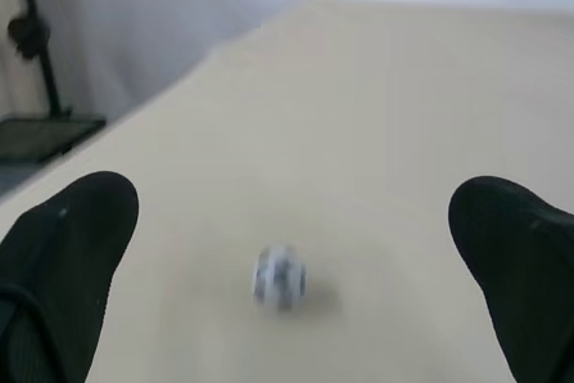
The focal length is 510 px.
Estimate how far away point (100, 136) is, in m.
0.34
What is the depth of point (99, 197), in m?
0.09
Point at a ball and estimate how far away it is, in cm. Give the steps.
Position in the image: (279, 284)
Opposite edges: (253, 277), (304, 277)
Apparent span = 304 − 253 = 51 px
Physical span ≈ 2.1 cm
Depth = focal length × physical span / apparent span = 510 × 2.1 / 51 = 21.0 cm
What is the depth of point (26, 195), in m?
0.28
